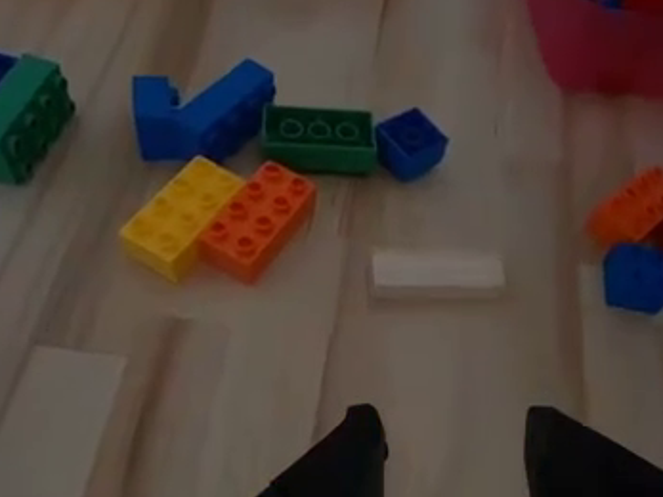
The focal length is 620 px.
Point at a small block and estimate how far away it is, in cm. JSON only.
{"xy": [409, 272], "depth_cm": 32.9}
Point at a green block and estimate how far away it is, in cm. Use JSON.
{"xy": [10, 132], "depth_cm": 30.8}
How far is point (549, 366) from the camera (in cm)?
33.4
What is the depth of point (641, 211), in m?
0.373
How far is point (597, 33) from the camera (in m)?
0.402
